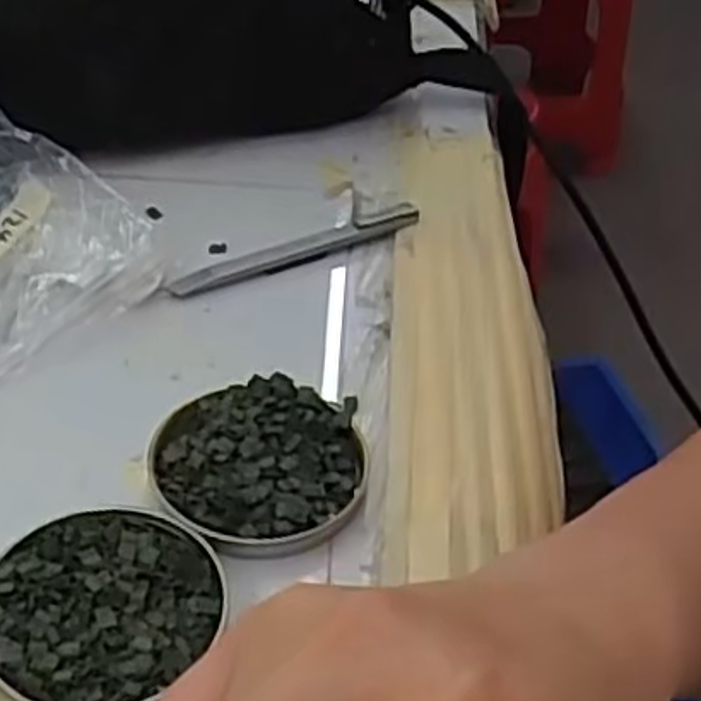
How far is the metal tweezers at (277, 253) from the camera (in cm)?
49.0
